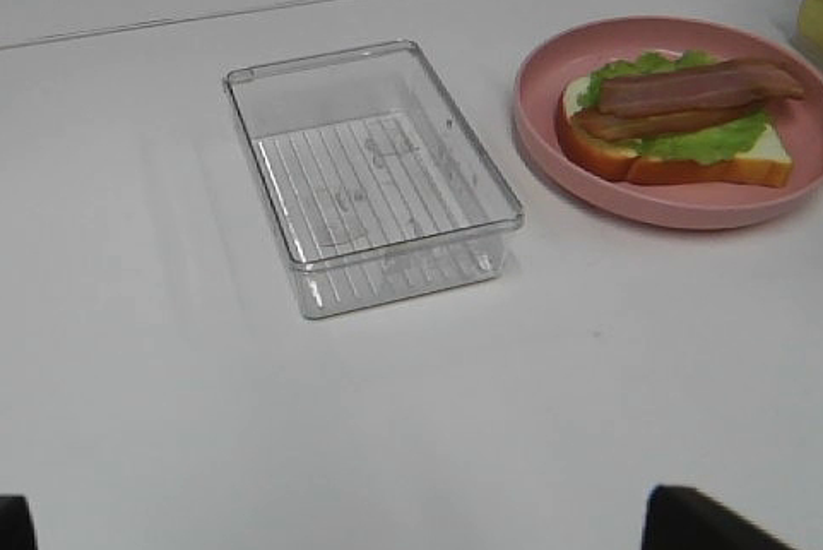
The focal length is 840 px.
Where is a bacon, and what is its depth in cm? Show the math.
Position in the image: (729, 83)
Opposite edges: (598, 101), (790, 75)
Size in the image = √((790 − 598)² + (101 − 75)²) = 194 px
Physical size ≈ 13.1 cm
Distance = focal length × physical size / size in the image = 840 × 13.1 / 194 = 56.7 cm
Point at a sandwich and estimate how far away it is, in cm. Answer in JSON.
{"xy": [657, 117], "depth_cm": 53.6}
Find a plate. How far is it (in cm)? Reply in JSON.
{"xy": [813, 129], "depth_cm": 55.2}
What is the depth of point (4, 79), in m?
0.634
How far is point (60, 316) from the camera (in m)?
0.479
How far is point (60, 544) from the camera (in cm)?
38.8
